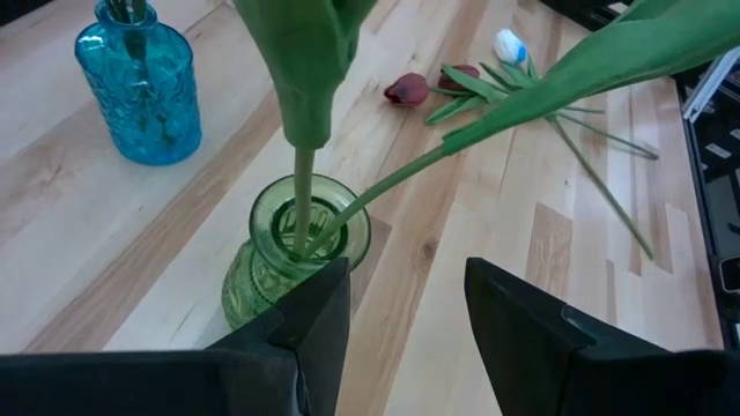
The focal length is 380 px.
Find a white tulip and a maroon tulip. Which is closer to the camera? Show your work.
White tulip: pixel (510, 47), depth ≈ 48.7 cm
Maroon tulip: pixel (407, 93), depth ≈ 37.8 cm
Depths: 37.8 < 48.7
Answer: maroon tulip
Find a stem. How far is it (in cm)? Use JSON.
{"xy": [304, 154], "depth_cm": 8.9}
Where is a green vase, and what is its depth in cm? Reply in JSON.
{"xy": [268, 269], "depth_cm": 14.5}
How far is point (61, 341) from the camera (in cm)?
21.5
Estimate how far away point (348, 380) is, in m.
0.254
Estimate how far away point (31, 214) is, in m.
0.241
